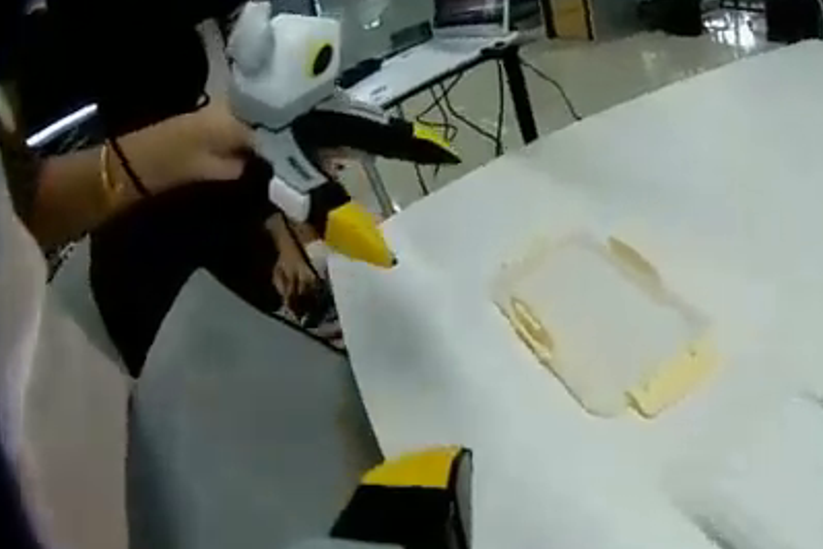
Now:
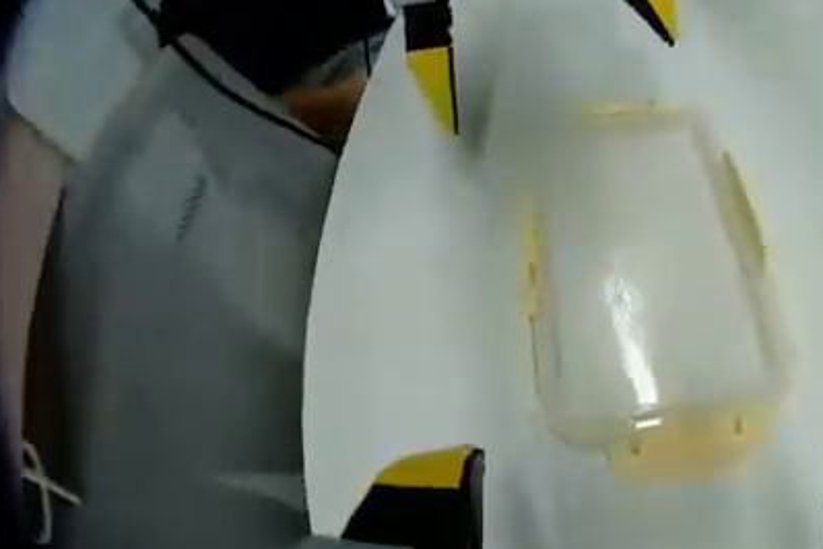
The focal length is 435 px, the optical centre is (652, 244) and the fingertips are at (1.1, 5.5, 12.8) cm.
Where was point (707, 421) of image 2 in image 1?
[676, 360]
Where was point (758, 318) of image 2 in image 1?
[673, 306]
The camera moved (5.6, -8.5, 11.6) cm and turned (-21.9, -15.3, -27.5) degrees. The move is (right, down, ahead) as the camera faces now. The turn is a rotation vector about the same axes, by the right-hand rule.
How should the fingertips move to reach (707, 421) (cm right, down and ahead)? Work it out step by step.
Match in image 1: (676, 360)
Lens distortion: small
Without the rotation = (676, 360) rotated by (21.9, 15.3, 27.5) degrees = (773, 223)
Shift in y = 223 − 421 = -198 px
Pixels from centre = 223 − 244 = -21 px
Depth = (focal length × move down − pixels from centre × move ahead) / shift = (435 × (-8.5) − (-21) × 11.6) / (-198) = (-3697.5 − (-243.6)) / (-198) = -3453.9 / (-198) = 17.4 cm
Right of the camera ≈ 2.4 cm
Down from the camera ≈ 7.6 cm
Offset = (right, down, depth) − fingertips = (2.4, 7.6, 17.4) − (1.1, 5.5, 12.8) = (1.3, 2.1, 4.6) cm
Between the fingers? no
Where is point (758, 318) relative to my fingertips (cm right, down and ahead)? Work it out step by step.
Match in image 1: (673, 306)
Lens distortion: small
Without the rotation = (673, 306) rotated by (21.9, 15.3, 27.5) degrees = (799, 174)
Shift in y = 174 − 318 = -144 px
Pixels from centre = 174 − 244 = -70 px
Depth = (focal length × move down − pixels from centre × move ahead) / shift = (435 × (-8.5) − (-70) × 11.6) / (-144) = (-3697.5 − (-812)) / (-144) = -2885.5 / (-144) = 20.0 cm
Right of the camera = (x − centre x) × depth / focal length = (758 − 652) × 20.0 / 435 = 4.9 cm
Down from the camera = (y − centre y) × depth / focal length = (318 − 244) × 20.0 / 435 = 3.4 cm
Offset = (right, down, depth) − fingertips = (4.9, 3.4, 20.0) − (1.1, 5.5, 12.8) = (3.8, -2.1, 7.2) cm
Between the fingers? no
